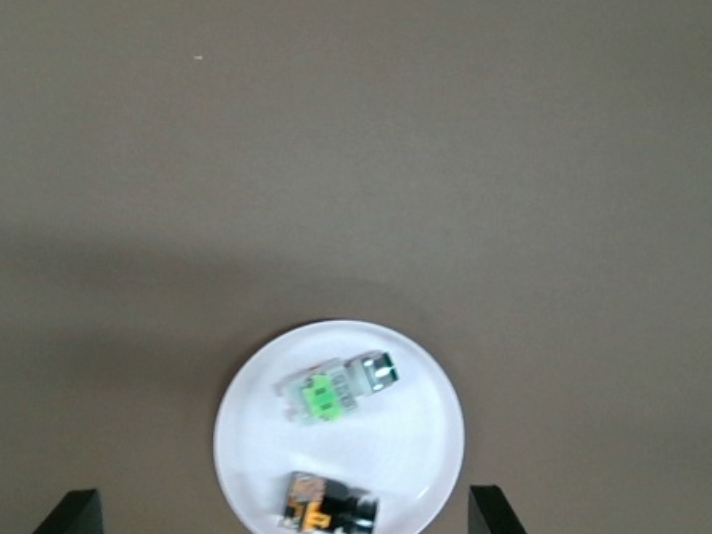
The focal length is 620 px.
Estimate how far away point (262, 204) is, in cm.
46.0
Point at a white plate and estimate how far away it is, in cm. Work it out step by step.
Position in the image: (398, 448)
Opposite edges: (215, 441), (462, 441)
Apparent size = 462 - 215 = 247 px
Physical size: about 18.6 cm
Depth = focal length * physical size / apparent size = 620 * 18.6 / 247 = 46.7 cm
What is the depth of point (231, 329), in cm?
46.6
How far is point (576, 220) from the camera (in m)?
0.477
